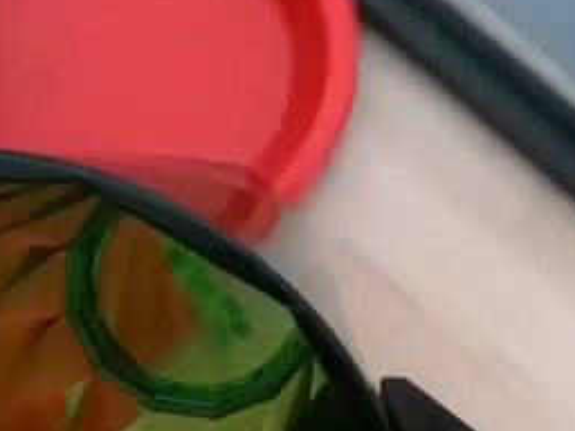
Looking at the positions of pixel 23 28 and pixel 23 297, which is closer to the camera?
pixel 23 297

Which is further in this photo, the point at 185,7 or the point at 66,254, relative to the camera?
the point at 185,7

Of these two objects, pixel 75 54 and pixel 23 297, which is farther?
pixel 75 54

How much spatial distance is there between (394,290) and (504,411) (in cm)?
5.6

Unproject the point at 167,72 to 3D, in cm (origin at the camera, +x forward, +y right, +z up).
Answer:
(26.4, -4.3, 5.0)

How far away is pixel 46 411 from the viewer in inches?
5.34

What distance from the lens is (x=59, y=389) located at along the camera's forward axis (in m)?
0.140

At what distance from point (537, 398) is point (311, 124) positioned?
0.122m

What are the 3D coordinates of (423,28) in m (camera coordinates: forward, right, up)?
(0.249, 0.045, 0.062)

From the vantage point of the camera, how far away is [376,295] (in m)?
0.254

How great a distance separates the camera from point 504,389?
24.8 centimetres

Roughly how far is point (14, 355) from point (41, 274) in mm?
16

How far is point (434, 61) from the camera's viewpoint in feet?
0.821

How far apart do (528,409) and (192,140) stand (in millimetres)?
150

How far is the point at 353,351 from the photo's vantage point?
0.253 m

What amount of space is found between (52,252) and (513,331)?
0.167m

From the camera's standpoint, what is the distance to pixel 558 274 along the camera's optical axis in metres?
0.251

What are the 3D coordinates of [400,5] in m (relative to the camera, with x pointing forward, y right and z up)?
(0.249, 0.037, 0.069)

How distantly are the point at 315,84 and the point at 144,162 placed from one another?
0.065m

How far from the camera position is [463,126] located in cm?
25.9

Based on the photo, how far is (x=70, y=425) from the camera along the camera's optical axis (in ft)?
0.447
